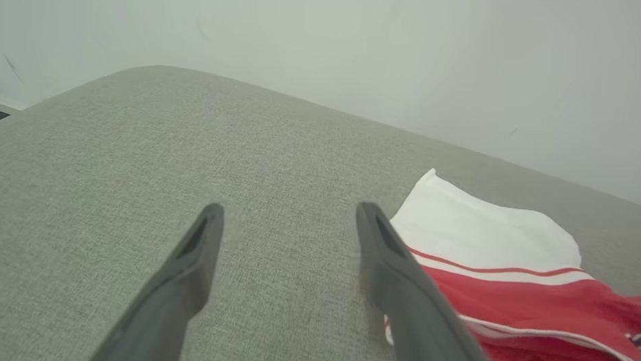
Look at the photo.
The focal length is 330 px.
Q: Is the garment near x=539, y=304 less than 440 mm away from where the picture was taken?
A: Yes
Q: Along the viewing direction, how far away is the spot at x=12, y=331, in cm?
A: Approximately 13.9 cm
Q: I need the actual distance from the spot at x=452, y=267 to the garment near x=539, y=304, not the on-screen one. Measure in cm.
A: Approximately 5.6 cm
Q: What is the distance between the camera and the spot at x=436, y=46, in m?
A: Approximately 0.565 m
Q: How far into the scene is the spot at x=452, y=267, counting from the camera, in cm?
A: Approximately 22.9 cm
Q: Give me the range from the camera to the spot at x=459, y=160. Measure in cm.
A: Approximately 40.3 cm
